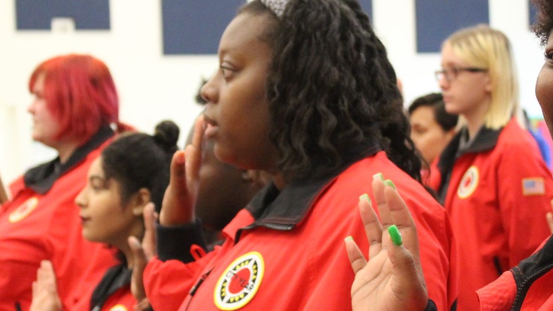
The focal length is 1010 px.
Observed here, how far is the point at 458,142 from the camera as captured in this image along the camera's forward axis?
415cm

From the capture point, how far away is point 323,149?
1961 mm

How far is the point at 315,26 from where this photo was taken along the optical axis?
2.04m

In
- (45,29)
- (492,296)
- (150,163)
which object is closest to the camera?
(492,296)

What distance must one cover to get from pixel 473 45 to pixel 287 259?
240cm

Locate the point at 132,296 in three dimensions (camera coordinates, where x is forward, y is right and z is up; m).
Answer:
(2.88, -0.41, -0.40)

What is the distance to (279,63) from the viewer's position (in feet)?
6.64

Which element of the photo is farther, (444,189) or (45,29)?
(45,29)

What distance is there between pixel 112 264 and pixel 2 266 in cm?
41

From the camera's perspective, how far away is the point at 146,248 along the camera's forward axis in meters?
2.75

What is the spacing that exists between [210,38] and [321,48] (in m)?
8.32

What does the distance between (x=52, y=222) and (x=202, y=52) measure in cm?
688

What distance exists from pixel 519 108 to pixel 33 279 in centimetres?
204

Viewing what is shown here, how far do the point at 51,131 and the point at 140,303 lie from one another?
1.20m

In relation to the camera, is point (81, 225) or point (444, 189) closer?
point (81, 225)

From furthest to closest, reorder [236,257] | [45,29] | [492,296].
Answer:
[45,29]
[236,257]
[492,296]

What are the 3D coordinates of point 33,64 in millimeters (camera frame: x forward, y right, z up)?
(9823, -2358, 880)

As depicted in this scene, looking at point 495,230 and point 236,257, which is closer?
point 236,257

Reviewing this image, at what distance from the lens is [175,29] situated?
400 inches

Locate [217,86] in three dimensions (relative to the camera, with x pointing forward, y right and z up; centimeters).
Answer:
(210, -12, 14)

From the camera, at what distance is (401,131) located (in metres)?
2.11

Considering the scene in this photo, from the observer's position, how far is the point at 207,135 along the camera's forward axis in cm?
211

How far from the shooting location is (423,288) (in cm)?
149
